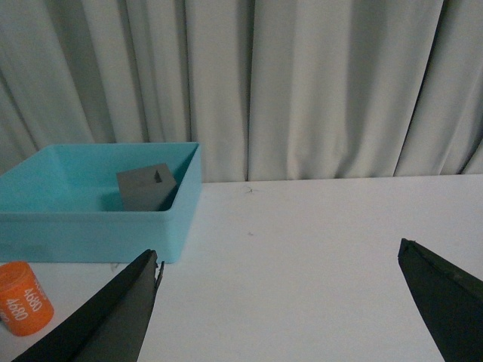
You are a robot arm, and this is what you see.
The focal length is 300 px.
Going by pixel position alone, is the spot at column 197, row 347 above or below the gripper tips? below
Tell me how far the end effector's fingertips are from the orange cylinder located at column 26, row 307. roughly 36.9 cm
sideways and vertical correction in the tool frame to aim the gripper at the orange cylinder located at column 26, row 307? left by 25.5 cm, down by 22.2 cm
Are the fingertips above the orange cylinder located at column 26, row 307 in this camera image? yes
